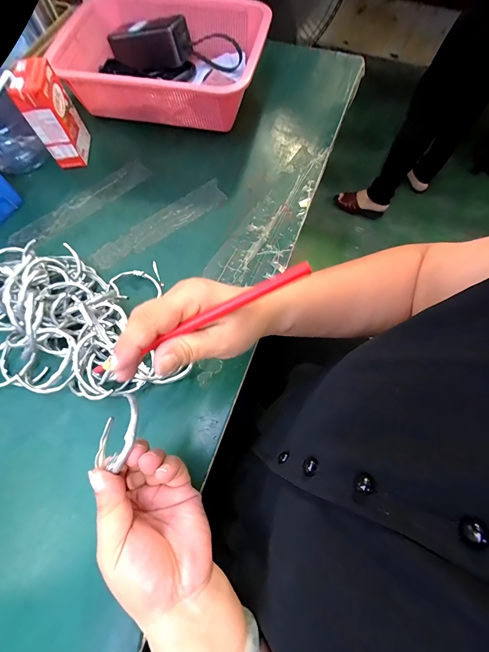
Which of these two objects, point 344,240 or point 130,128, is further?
point 344,240

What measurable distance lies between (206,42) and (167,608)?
705 mm

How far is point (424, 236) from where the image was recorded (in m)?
1.339

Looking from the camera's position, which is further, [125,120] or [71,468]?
[125,120]

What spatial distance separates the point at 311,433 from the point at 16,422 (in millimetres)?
307

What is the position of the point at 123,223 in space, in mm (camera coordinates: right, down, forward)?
(-165, -141, 401)

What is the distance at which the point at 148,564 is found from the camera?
0.187 m

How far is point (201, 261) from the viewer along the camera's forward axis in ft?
1.242

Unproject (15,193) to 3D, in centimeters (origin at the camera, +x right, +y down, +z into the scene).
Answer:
(-31.8, -18.5, 40.4)

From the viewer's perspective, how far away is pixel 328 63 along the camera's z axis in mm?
508

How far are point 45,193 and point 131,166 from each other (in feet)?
0.426

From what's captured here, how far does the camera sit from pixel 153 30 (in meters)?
0.434

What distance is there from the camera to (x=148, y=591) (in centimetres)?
18.3

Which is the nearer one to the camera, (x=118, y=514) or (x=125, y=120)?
(x=118, y=514)

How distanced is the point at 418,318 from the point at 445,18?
1742 mm

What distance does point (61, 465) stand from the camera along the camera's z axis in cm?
29.9

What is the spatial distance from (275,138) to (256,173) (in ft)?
0.240

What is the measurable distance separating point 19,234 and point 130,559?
42.0 cm

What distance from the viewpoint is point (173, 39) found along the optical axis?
43.3cm

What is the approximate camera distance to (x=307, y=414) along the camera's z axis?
0.824 ft

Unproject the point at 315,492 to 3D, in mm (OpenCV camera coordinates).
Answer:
(45, 105, 188)

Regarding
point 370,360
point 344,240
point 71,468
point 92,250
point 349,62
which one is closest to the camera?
point 370,360

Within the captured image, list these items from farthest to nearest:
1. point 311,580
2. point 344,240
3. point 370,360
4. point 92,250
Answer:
point 344,240
point 92,250
point 370,360
point 311,580
